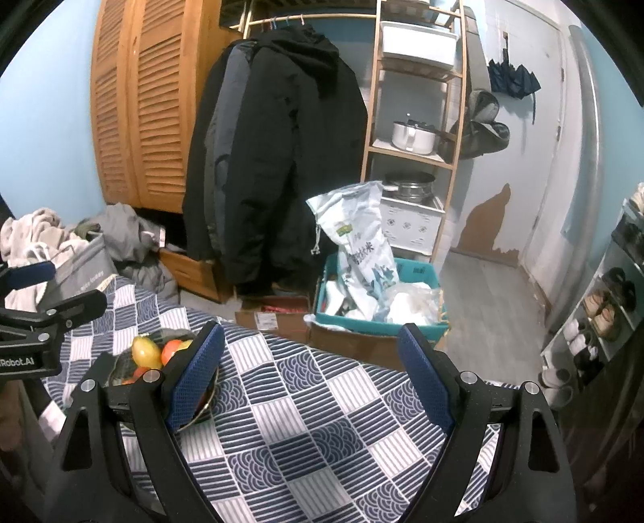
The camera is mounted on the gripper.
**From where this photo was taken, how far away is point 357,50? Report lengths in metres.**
about 0.739 m

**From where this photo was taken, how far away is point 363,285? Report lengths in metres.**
about 0.656 m

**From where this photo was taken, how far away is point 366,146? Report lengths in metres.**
about 0.695 m

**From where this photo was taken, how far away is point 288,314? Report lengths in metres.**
about 0.837 m

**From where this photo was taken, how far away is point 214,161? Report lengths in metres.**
about 0.588 m

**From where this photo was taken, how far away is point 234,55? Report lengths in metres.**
about 0.495 m

